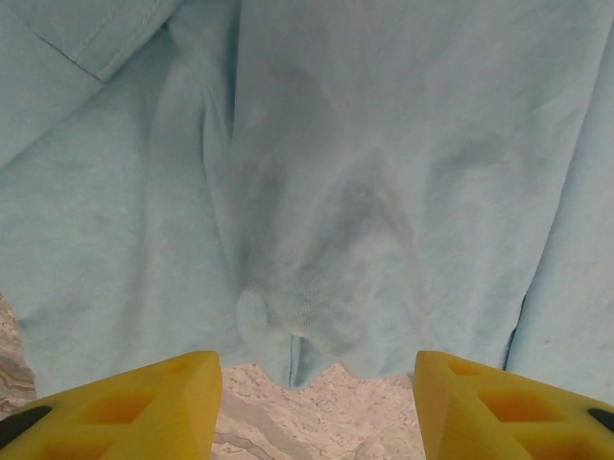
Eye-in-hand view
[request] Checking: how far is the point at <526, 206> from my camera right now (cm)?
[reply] about 18.5 cm
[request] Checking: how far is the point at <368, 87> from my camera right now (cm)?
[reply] about 14.8 cm
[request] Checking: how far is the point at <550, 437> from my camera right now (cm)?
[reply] about 5.8 cm
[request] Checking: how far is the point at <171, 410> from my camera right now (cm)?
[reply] about 6.5 cm
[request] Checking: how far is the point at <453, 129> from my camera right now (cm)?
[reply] about 16.2 cm
